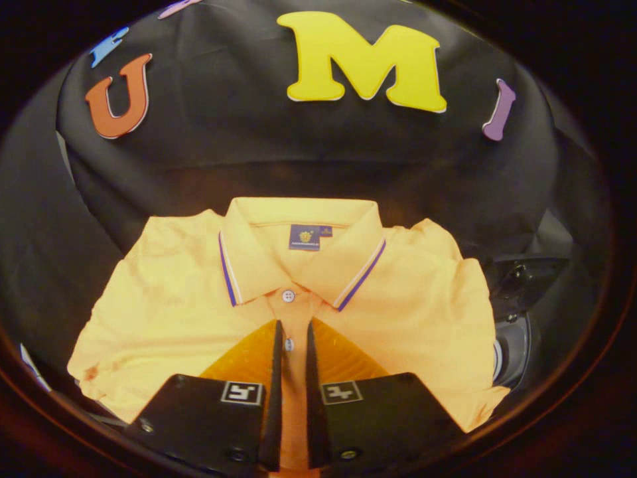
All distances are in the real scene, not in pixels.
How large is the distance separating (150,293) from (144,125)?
0.53 metres

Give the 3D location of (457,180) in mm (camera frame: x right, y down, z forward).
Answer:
(447, -209, 546)

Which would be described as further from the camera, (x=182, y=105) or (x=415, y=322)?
(x=182, y=105)

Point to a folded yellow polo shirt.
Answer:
(291,299)

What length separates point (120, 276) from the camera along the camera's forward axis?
0.14 metres

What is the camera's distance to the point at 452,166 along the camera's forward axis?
1.655 feet

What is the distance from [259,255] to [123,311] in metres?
0.15

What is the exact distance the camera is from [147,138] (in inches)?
14.05

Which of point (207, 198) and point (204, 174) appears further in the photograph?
point (207, 198)

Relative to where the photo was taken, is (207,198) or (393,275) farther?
(207,198)

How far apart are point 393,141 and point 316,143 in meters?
0.19

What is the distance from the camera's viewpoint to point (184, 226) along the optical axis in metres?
0.20

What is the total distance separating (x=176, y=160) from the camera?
1.414ft

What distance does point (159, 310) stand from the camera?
134 millimetres

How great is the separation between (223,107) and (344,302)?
1.595ft

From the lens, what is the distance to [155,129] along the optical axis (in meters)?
0.35

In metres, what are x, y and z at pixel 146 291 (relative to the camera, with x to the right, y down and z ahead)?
(-0.154, 0.055, 0.141)

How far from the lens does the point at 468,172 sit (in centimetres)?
52.0
